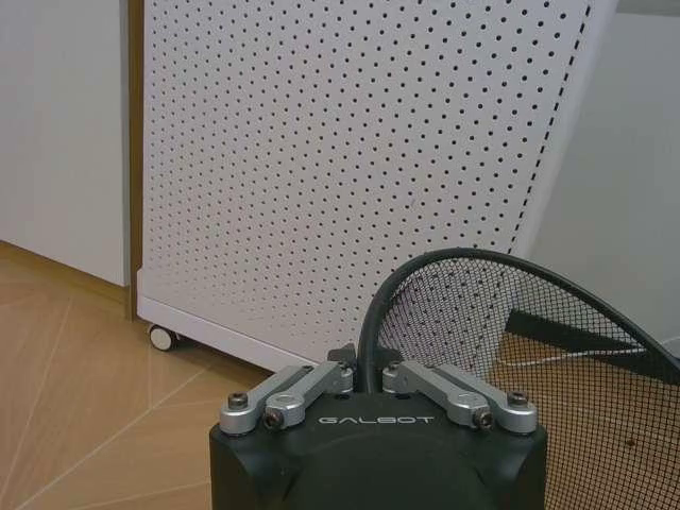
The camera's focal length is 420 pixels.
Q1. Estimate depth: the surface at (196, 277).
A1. 63.8 centimeters.

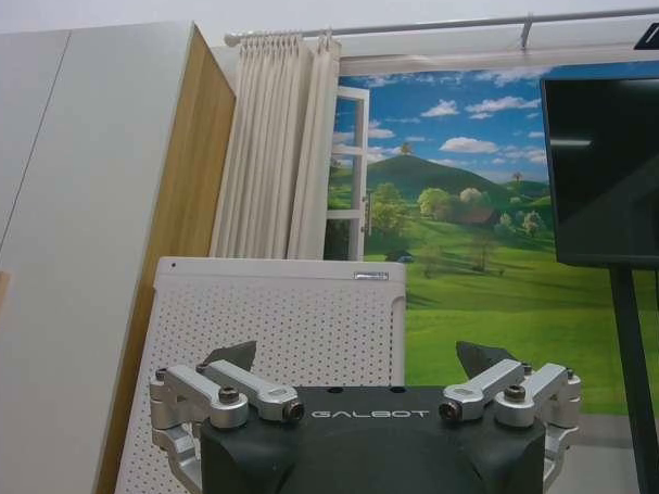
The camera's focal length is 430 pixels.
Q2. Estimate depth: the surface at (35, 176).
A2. 115.9 centimeters.

